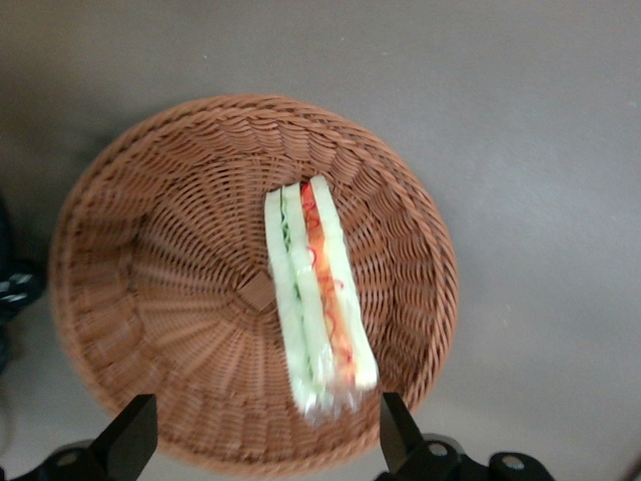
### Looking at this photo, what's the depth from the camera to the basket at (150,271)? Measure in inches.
11.5in from the camera.

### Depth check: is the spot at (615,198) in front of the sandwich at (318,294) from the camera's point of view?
No

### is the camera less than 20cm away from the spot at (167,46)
No

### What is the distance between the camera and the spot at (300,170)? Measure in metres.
Roughly 0.271m.

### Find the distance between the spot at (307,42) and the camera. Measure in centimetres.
Roughly 27.6cm.

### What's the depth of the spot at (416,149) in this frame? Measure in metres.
The depth is 0.292m.

